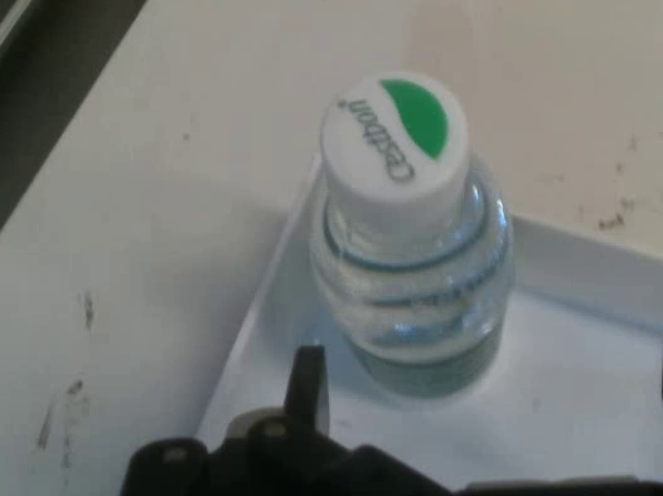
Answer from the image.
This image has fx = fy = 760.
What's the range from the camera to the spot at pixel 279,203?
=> About 37 cm
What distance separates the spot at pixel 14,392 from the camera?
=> About 35 cm
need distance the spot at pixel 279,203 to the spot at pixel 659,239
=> About 17 cm
